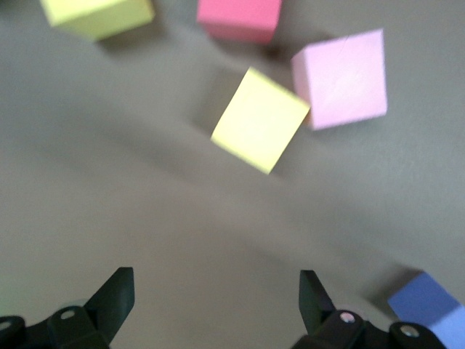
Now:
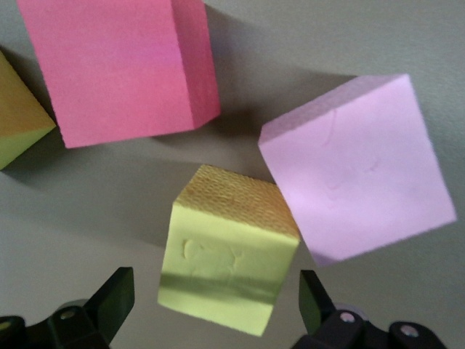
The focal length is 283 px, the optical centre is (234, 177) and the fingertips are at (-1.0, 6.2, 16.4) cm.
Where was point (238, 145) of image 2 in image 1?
[274, 66]
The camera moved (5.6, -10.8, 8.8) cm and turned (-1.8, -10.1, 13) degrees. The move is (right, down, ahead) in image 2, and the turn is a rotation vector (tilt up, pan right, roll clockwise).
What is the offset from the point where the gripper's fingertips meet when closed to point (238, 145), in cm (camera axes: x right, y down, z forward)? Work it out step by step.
Same point in image 1: (274, 66)
Lens distortion: small
With the camera's turn undone = (274, 66) rotated by (1.8, 10.1, -13) degrees = (298, 39)
Parallax in y = 39 - 145 = -106 px
Pixels from centre = 39 - 177 = -138 px
Depth = (focal length · move down - pixels from centre · move ahead) / parallax = (283 · (-10.8) - (-138) · 8.8) / (-106) = (-3056.4 - (-1214.4)) / (-106) = -1842 / (-106) = 17.4 cm
Right of the camera = (x - centre x) · depth / focal length = (238 - 234) · 17.4 / 283 = 0.2 cm
Down from the camera = (y - centre y) · depth / focal length = (145 - 177) · 17.4 / 283 = -2.0 cm
Offset = (right, down, depth) - fingertips = (0.2, -2.0, 17.4) - (-1.0, 6.2, 16.4) = (1.2, -8.2, 1.0) cm
Would closing now pinch that exact spot? no
